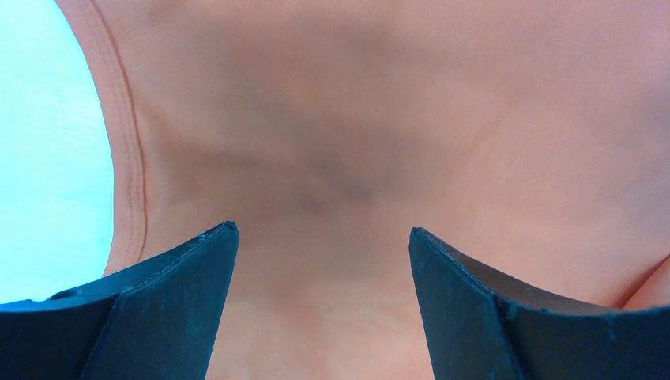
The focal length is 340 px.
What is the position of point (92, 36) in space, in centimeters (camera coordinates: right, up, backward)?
(-9.7, 6.3, -13.5)

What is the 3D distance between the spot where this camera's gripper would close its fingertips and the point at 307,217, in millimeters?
43

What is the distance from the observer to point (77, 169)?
0.506ft

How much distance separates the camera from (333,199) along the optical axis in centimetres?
19.0

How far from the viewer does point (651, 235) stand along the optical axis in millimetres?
266

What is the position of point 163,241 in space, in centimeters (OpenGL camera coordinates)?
(-8.9, -2.4, -17.8)

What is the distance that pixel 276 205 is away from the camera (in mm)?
184

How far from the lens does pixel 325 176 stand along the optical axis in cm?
18.4

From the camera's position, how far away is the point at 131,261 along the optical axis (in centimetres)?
17.8

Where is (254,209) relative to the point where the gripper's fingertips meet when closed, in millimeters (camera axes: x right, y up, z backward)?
(-37, 9, -33)

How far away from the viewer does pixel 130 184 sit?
0.162 metres

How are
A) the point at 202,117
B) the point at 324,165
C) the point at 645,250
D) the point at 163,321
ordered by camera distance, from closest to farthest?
the point at 163,321 < the point at 202,117 < the point at 324,165 < the point at 645,250

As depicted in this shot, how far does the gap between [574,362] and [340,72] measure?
143 mm

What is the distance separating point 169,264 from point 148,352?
0.076ft

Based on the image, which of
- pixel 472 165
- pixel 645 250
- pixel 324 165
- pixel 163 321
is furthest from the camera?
pixel 645 250

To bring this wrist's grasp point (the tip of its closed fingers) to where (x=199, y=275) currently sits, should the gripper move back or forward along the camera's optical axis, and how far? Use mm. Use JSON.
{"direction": "back", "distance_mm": 39}

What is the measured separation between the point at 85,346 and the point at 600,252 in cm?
32.2

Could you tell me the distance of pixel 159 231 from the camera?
0.175m

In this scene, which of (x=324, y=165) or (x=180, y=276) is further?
(x=324, y=165)

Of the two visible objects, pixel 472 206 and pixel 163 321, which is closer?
pixel 163 321

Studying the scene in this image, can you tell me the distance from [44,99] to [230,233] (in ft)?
0.313

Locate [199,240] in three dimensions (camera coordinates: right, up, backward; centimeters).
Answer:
(-4.7, -1.6, -12.0)

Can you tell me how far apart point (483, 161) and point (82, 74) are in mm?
205

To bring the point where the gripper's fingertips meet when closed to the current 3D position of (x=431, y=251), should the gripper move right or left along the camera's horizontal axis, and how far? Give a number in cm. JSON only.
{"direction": "right", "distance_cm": 3.8}

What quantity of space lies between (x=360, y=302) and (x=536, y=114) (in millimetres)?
158

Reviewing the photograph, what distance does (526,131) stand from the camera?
0.200m

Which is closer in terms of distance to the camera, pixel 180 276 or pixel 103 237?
pixel 180 276
